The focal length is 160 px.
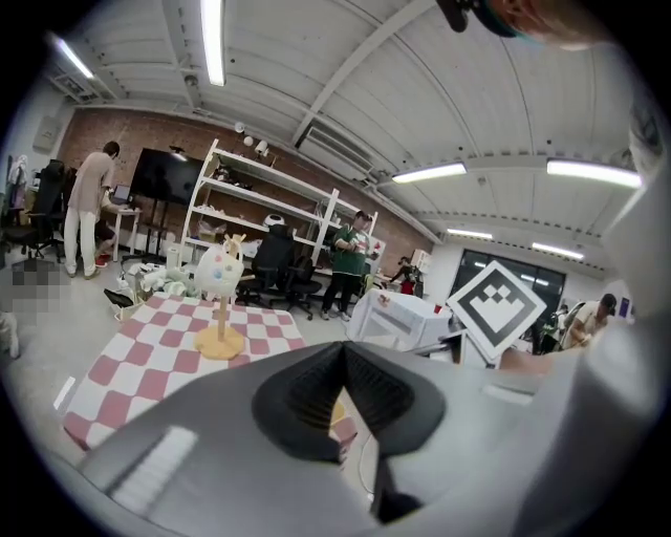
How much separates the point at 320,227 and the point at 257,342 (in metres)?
2.40

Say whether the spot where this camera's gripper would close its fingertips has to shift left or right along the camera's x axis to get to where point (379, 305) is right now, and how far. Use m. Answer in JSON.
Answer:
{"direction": "right", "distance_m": 0.342}

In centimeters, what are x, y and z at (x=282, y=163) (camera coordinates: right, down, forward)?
(-99.9, -187.9, 246.0)

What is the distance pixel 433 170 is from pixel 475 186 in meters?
1.14

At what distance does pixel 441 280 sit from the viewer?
4992mm

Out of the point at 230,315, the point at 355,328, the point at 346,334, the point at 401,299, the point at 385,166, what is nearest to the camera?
the point at 230,315

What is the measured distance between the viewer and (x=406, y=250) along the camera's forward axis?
4554mm

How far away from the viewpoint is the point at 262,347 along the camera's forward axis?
1.512ft

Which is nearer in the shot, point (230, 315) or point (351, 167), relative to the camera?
point (230, 315)

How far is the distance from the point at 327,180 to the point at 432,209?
2754 mm

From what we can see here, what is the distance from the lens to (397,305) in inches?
45.20

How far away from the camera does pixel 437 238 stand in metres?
4.64

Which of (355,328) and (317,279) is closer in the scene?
(355,328)

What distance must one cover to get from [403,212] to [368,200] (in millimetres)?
918

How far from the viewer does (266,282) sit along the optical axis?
159.7 centimetres

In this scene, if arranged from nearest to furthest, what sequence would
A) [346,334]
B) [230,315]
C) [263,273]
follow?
[230,315], [263,273], [346,334]

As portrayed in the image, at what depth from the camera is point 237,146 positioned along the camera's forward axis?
6.606 ft

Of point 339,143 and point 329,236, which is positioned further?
point 329,236

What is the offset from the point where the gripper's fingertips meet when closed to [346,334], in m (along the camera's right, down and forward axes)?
(0.101, 0.822, 1.870)

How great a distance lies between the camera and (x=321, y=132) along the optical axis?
6.158 ft

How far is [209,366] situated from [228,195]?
2.77 m

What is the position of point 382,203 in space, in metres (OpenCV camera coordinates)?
(1.040, -1.504, 3.528)

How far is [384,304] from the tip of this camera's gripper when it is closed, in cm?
124.6

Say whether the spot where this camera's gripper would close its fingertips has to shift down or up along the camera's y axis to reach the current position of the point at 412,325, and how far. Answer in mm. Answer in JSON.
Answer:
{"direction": "down", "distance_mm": 351}

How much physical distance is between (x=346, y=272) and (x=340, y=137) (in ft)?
6.87

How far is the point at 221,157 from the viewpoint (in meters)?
1.68

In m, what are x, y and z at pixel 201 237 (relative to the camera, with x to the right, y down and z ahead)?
(-1.828, -0.401, 1.720)
